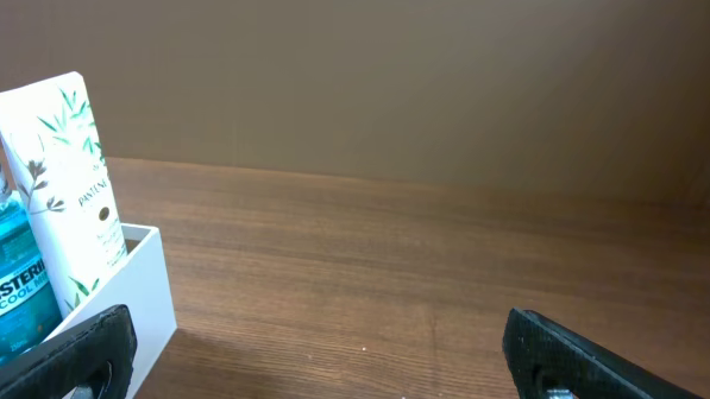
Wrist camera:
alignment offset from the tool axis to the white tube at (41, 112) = Left 156 mm, up 21 mm
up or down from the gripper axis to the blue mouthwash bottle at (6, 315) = Down
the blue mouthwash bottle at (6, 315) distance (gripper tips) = 251 mm
